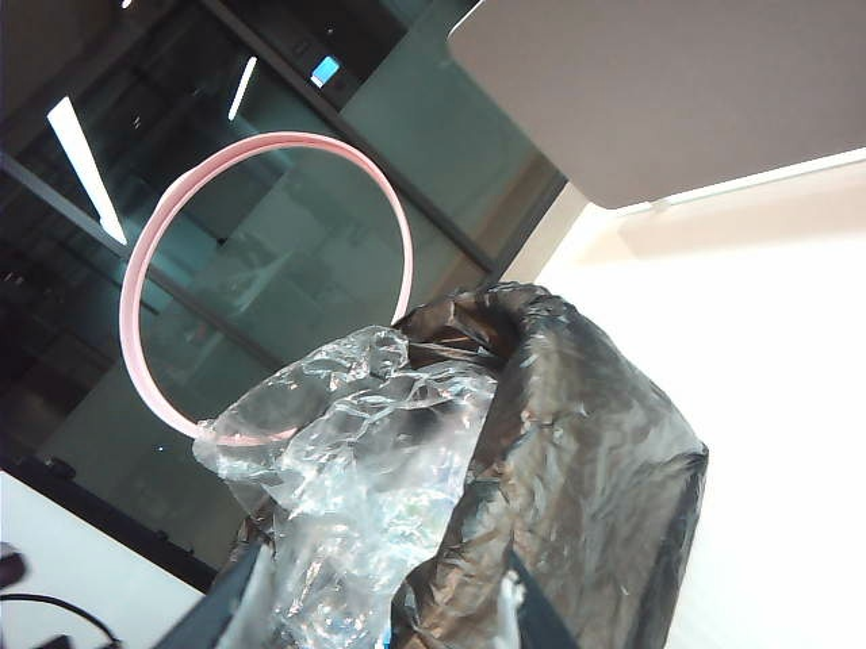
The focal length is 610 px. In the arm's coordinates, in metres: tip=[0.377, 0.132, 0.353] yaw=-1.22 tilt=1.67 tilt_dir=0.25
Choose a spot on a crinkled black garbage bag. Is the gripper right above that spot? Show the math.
Crinkled black garbage bag: pixel (585, 480)
Going straight down, the gripper lands: below the image
Offset right in the image ≈ -0.003 m
Offset up in the image ≈ 0.094 m
Image right, in the arm's axes = (cos(yaw), sin(yaw)) = (cos(-1.22), sin(-1.22)) = (0.344, -0.939)
Image up, in the arm's axes = (-sin(yaw), cos(yaw)) = (0.939, 0.344)
Move = offset right * image right + offset up * image up = -0.003 * (0.344, -0.939) + 0.094 * (0.939, 0.344) = (0.087, 0.035) m
New position = tip + move = (0.377, 0.132) + (0.087, 0.035) = (0.464, 0.167) m
Length of the move = sqrt(0.087^2 + 0.035^2) = 0.094 m
Lined up (within 0.02 m)? 0.094 >= 0.02, so no
